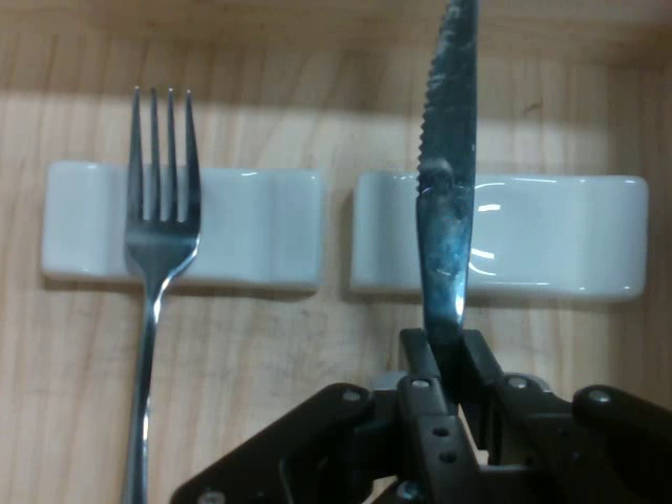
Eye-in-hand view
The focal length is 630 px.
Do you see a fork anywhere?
yes
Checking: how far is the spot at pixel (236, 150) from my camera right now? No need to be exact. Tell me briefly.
About 25 cm from the camera.
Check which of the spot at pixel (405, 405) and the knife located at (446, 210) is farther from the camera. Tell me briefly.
Looks like the knife located at (446, 210).
